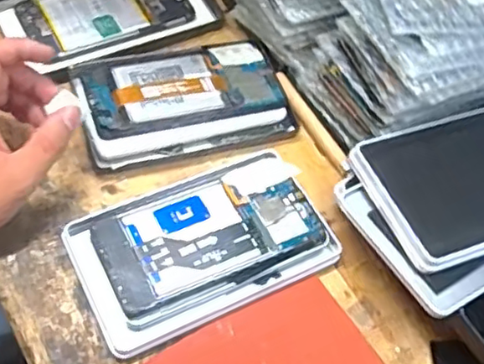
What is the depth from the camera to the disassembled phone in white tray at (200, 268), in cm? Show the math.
Opposite edges: (85, 298), (311, 203)
Actual span across the view ≈ 17.6 cm
Apparent span = √((311 - 85)² + (298 - 203)²) = 245 px
Focal length ≈ 620 px
Depth = focal length · actual span / apparent span = 620 · 17.6 / 245 = 44.5 cm
